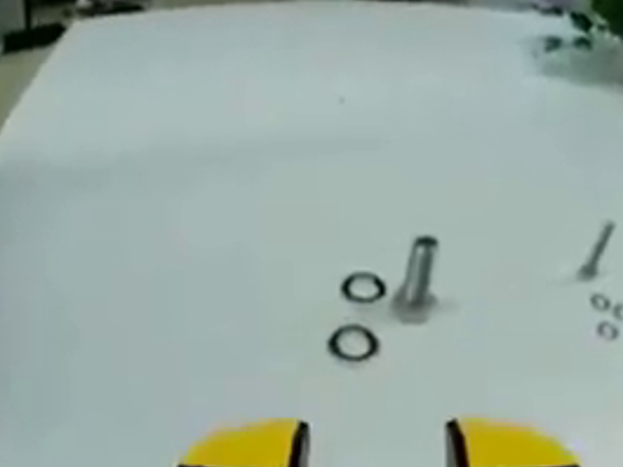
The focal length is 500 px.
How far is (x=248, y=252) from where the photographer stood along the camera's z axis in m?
0.424

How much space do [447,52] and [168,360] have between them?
779mm

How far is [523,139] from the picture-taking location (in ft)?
1.984

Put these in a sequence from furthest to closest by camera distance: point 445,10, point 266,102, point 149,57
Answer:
1. point 445,10
2. point 149,57
3. point 266,102

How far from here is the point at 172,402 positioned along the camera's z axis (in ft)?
1.007

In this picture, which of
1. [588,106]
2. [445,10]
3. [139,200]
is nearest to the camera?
[139,200]

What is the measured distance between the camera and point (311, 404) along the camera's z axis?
1.018 ft

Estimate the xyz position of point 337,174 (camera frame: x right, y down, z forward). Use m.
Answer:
(0.027, -0.062, 0.521)

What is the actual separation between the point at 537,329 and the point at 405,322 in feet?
0.346

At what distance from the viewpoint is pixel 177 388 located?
1.037ft

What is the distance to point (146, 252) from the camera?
420 millimetres

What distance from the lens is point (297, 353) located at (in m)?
0.343

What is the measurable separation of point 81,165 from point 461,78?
1.959ft

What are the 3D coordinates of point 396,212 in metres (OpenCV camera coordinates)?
(0.081, -0.020, 0.471)

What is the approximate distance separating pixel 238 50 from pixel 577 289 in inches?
26.84

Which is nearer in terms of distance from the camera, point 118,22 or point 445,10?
point 118,22

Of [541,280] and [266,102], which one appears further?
[266,102]

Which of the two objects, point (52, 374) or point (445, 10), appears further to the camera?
point (445, 10)

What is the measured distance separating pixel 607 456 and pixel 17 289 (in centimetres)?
47.1

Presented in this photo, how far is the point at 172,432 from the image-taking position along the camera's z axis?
289 millimetres

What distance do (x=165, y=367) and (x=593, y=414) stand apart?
0.300 m

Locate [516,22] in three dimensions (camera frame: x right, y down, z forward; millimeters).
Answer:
(528, -554, 1140)

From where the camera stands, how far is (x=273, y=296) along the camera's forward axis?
384 millimetres
